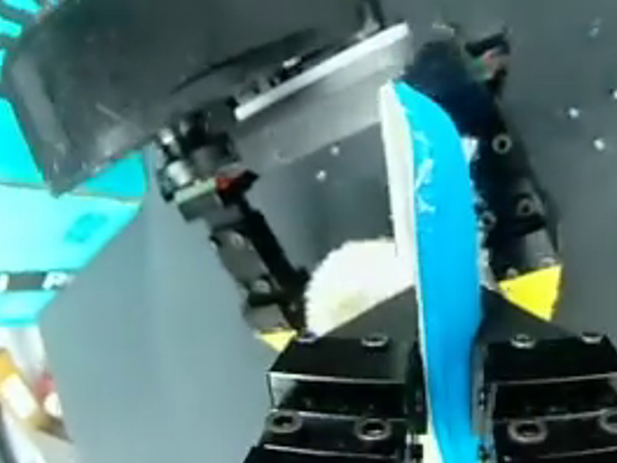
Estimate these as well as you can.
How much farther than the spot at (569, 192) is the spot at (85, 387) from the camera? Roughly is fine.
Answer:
About 240 mm.
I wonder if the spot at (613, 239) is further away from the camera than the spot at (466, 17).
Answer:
Nope.
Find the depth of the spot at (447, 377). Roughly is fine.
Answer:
About 94 mm.
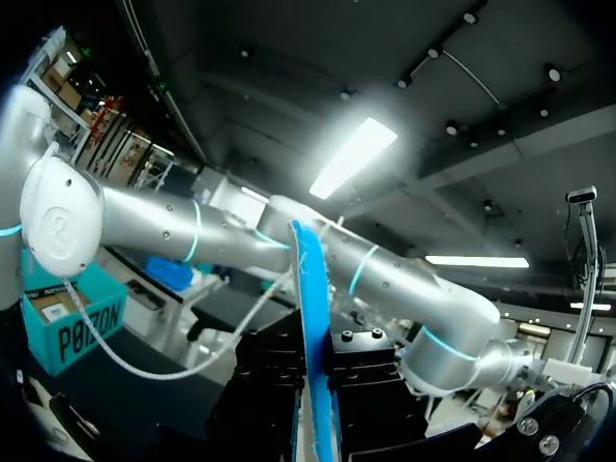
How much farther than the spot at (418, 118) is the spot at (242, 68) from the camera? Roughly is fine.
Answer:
About 411 mm.
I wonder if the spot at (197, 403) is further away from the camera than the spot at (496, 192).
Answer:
Nope.
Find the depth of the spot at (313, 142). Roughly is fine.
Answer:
About 3077 mm.
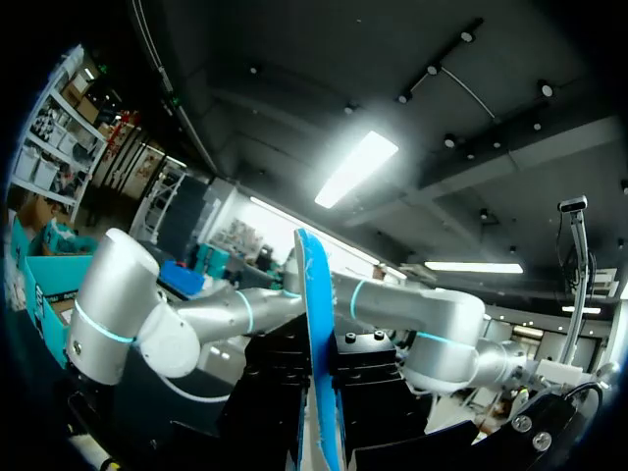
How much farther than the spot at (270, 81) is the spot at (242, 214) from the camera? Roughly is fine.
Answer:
About 2584 mm.
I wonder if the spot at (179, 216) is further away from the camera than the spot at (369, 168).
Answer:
Nope.
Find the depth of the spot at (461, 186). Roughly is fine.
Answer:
About 1833 mm.
